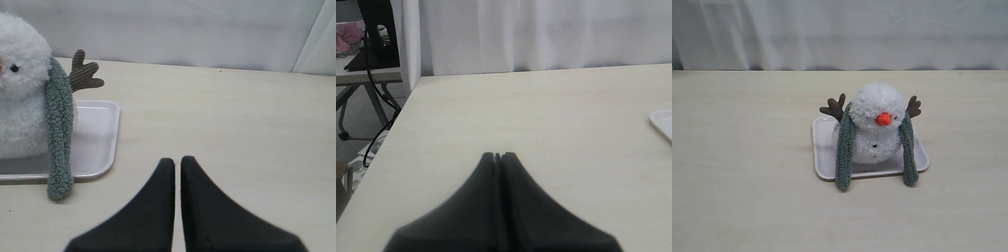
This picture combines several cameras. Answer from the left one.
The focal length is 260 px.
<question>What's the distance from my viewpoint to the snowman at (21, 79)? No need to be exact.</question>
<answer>Roughly 0.29 metres.</answer>
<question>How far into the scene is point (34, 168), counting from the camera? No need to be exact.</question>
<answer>Roughly 0.36 metres.</answer>
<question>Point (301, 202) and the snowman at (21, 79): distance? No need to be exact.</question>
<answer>Roughly 0.38 metres.</answer>
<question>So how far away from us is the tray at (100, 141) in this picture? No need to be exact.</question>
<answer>Roughly 0.42 metres.</answer>
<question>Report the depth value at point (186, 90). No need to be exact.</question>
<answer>Roughly 0.59 metres.</answer>
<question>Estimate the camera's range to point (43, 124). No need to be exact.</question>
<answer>Roughly 0.33 metres.</answer>
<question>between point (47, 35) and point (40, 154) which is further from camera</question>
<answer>Point (47, 35).</answer>
